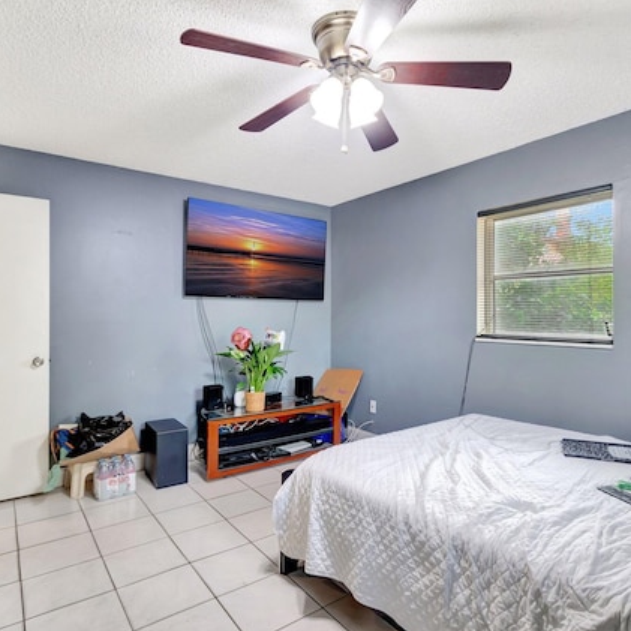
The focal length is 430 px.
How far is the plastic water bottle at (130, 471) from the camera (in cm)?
293.4
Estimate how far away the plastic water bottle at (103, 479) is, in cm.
283.4
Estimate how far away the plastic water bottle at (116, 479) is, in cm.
287.3
